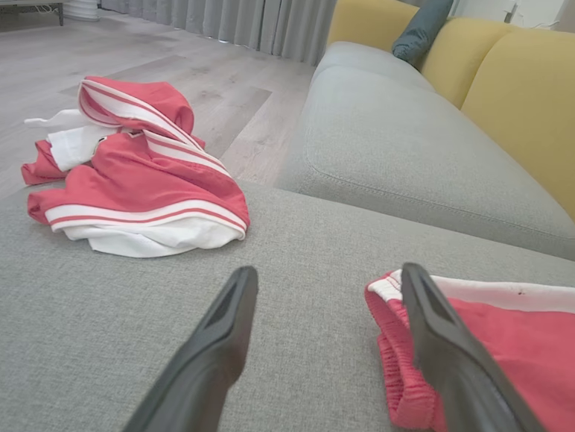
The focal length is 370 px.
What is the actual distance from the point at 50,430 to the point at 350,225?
28.5cm

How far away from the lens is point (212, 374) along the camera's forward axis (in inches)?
2.86

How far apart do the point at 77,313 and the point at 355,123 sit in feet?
2.142

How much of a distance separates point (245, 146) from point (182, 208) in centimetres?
121.6

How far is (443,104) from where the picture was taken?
125.4 centimetres

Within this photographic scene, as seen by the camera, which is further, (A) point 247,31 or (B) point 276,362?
(A) point 247,31

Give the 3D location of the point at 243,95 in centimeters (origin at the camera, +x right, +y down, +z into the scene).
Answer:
(-23.6, -66.5, 211.5)

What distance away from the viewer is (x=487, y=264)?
351mm

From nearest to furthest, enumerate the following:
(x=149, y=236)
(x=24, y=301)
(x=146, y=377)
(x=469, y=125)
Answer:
(x=146, y=377) → (x=24, y=301) → (x=149, y=236) → (x=469, y=125)

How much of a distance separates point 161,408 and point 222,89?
2.242 meters

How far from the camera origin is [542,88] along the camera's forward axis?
0.941 meters

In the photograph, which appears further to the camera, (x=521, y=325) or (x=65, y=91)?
(x=65, y=91)

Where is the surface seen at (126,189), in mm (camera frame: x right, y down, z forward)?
(-124, -20, 299)

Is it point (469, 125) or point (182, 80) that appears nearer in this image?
point (469, 125)

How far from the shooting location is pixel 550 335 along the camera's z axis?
242 millimetres

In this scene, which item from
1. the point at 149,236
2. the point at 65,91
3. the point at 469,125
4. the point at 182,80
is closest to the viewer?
the point at 149,236

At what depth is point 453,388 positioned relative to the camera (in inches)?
2.64

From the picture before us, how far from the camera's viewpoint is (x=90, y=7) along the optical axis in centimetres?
294.6

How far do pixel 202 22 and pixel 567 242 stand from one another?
371.9 cm

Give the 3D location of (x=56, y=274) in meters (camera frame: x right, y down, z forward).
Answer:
(-0.151, 0.039, 0.251)

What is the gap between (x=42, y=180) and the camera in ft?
1.225

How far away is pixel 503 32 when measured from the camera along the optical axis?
1404mm

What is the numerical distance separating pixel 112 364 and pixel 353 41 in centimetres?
283.3
